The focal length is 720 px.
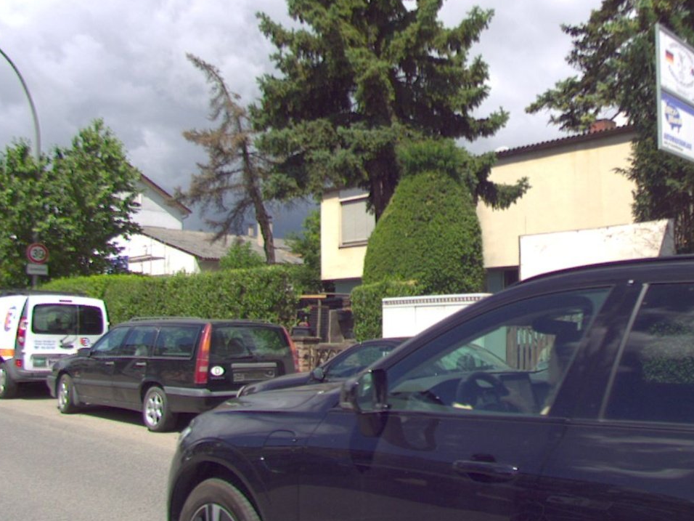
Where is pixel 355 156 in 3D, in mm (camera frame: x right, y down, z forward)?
(199, -1993, 14577)

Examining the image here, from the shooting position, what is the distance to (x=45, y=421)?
36.0 feet

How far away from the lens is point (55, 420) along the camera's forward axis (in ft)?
36.1

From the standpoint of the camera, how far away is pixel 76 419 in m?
11.2

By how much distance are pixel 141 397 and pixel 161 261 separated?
3156cm

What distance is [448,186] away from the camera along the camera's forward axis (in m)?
12.3

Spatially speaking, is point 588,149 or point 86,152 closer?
point 588,149

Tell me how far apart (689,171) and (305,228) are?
2395cm

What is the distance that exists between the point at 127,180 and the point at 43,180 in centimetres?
247

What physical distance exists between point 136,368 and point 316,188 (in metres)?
6.53

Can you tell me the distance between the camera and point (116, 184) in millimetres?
23702

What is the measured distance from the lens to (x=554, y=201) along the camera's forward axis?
20.2m

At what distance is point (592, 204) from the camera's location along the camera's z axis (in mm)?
19233

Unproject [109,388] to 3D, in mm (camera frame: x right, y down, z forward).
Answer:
(-3192, 1704, 10431)

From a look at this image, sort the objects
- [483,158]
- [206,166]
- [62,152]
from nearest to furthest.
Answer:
[483,158]
[206,166]
[62,152]

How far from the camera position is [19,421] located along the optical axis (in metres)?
10.7

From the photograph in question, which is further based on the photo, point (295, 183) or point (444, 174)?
point (295, 183)

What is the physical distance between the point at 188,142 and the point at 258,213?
2318mm

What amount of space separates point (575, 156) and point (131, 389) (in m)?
14.2

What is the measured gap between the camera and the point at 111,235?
2650 centimetres

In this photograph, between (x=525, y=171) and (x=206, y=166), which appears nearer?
(x=206, y=166)

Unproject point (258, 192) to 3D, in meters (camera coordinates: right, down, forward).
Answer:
(-2.17, -1.67, 19.06)

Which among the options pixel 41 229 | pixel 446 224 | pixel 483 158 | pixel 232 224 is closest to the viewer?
pixel 446 224
